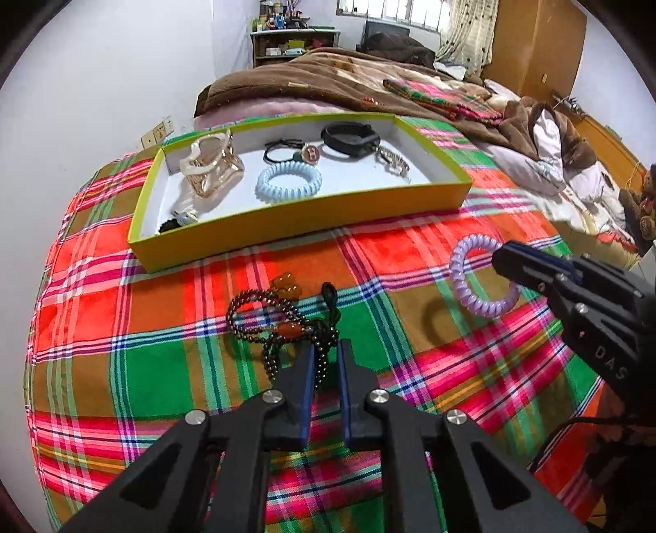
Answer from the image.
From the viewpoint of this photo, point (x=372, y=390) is 7.7 cm away.
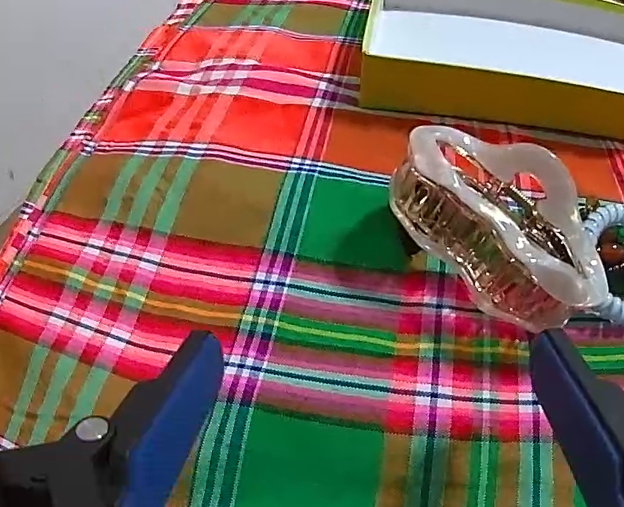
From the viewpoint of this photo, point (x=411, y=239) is 18.4 cm away.
